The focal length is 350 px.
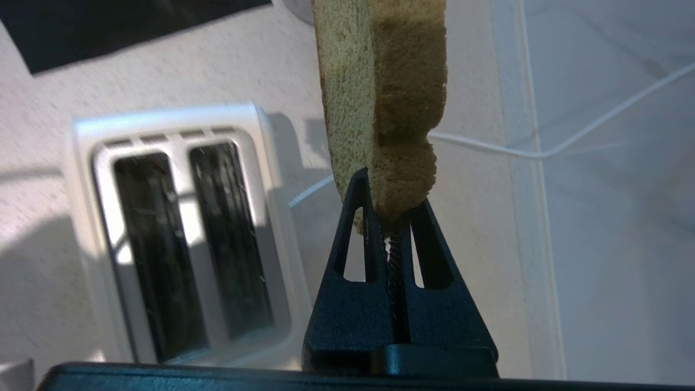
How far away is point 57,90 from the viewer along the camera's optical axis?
0.330 meters

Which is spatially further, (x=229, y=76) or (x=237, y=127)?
(x=229, y=76)

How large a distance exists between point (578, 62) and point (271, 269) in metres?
0.451

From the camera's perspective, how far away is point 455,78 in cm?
51.0

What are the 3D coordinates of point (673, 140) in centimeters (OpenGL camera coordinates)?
(33.4, 5.9, -36.1)

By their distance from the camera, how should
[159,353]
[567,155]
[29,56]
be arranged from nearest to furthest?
1. [159,353]
2. [29,56]
3. [567,155]

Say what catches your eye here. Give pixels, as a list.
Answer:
- bread (380, 98)

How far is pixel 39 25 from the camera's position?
327mm

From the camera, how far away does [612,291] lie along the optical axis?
1.450 ft

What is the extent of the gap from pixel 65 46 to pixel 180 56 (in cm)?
9.9

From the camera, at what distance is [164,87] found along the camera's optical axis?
14.40 inches

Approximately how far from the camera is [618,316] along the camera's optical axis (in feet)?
1.444

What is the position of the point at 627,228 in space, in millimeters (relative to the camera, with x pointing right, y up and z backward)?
(329, -37, -414)

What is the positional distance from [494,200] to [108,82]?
1.659ft

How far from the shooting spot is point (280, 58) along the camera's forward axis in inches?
16.27

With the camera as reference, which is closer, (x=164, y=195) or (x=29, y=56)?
(x=164, y=195)

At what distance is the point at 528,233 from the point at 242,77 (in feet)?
1.509

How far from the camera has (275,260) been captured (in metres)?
0.239
